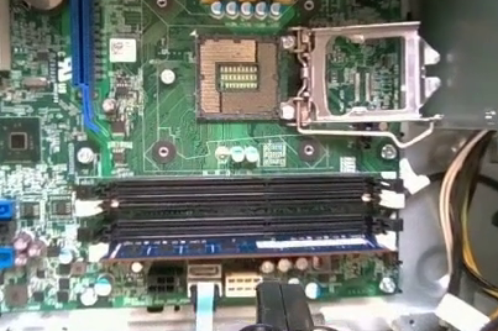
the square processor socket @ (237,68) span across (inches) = 1.6
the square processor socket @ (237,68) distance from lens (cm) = 24.8
